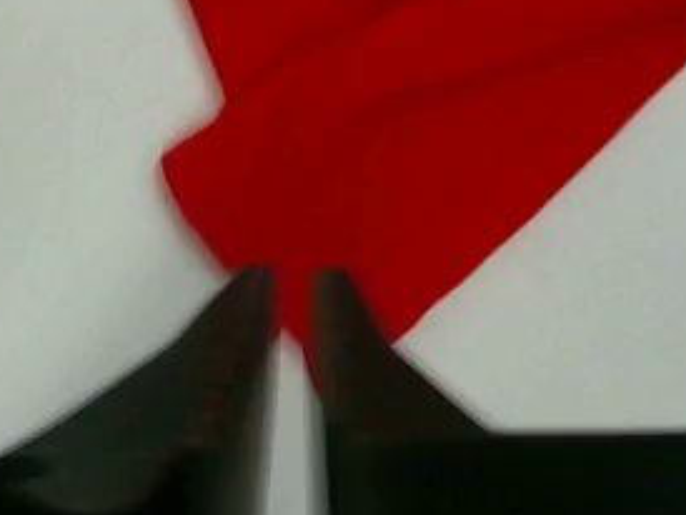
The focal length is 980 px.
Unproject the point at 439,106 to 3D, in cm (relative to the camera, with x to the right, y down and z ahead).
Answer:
(3.2, -5.0, 32.3)

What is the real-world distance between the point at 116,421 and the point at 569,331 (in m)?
0.271

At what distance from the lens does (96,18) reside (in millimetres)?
327

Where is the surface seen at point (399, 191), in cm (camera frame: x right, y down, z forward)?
(1.9, -2.3, 33.1)

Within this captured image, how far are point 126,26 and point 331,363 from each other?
0.250 metres

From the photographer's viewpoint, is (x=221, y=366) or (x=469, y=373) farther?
(x=469, y=373)

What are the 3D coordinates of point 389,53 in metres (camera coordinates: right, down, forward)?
(0.015, -0.067, 0.320)

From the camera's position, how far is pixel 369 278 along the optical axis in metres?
0.339

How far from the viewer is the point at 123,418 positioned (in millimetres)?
89

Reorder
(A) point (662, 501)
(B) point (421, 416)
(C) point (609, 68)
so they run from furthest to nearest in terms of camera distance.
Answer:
1. (C) point (609, 68)
2. (B) point (421, 416)
3. (A) point (662, 501)

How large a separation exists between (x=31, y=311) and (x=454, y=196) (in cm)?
15.7

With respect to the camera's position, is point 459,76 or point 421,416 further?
point 459,76

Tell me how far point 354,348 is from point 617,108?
0.235 meters

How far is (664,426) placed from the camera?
34.8 cm

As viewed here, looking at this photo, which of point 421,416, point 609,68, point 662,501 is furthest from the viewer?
point 609,68

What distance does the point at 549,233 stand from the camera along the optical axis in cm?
33.3

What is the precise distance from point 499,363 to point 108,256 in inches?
5.61

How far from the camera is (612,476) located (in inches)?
1.36

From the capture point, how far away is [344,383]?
0.320 feet

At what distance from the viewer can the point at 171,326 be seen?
35.2cm

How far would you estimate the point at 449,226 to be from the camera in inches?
13.09

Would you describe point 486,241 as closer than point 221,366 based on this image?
No
